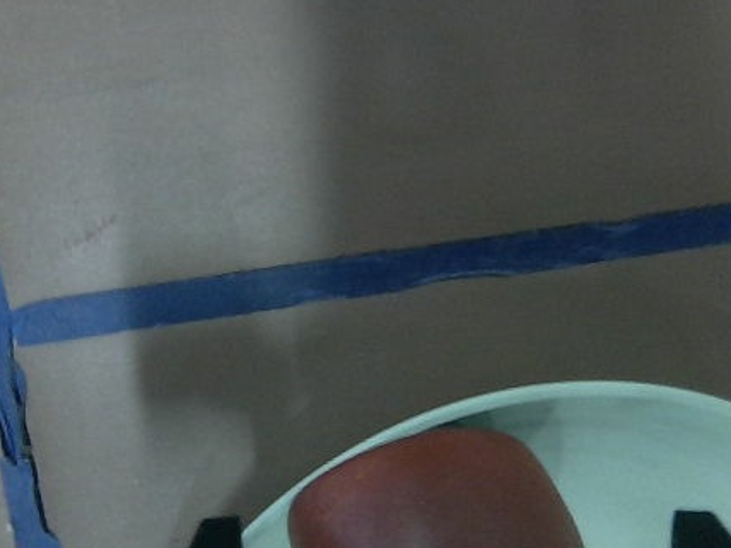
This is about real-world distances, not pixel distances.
Distance of point <559, 209> relative to point <649, 185>? A rough figure will do. Write numbers in words. two centimetres
Camera-to-point <400, 396> range? A rough figure will do. Write numbers in words. twenty centimetres
nearer the camera? point <513, 497> or point <559, 209> point <513, 497>
Looking at this photo, what's the depth of point <339, 395>? A rough figure will do. Write numbers in words. twenty centimetres
In this picture, how far from the camera is point <275, 156>? A rough figure will do. Write numbers in words. eighteen centimetres
